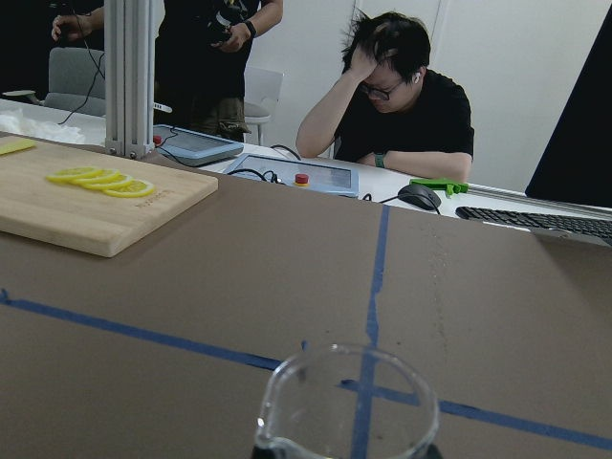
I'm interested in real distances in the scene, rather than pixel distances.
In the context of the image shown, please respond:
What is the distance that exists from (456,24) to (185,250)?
2244 mm

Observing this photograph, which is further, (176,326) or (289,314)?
(289,314)

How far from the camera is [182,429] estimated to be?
0.24 meters

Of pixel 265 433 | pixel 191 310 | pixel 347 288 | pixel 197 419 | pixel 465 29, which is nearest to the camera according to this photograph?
pixel 265 433

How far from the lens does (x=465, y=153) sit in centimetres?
124.9

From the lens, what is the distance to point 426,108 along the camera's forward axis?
4.202 feet

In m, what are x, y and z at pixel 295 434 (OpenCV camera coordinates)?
(-0.006, 0.102, 0.219)

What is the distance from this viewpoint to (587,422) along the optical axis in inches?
11.32

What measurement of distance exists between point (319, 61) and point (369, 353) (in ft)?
7.68

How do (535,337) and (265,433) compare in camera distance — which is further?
(535,337)

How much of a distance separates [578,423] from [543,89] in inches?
93.37

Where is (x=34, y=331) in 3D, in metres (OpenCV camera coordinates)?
(-0.182, 0.069, 0.295)

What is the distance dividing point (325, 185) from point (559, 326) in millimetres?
620

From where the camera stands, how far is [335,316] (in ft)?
1.19

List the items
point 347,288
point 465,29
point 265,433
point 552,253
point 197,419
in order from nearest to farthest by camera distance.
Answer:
point 265,433 → point 197,419 → point 347,288 → point 552,253 → point 465,29

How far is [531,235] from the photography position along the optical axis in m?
0.61

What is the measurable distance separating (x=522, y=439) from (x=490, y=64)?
2355 mm

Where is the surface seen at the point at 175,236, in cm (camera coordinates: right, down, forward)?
(-13.7, 0.9, 45.9)

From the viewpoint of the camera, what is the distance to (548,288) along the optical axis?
1.534 feet

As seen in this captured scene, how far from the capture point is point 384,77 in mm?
1195

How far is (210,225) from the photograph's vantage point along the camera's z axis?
0.50 m

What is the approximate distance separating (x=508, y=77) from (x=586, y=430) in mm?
2340

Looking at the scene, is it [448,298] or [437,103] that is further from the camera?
[437,103]
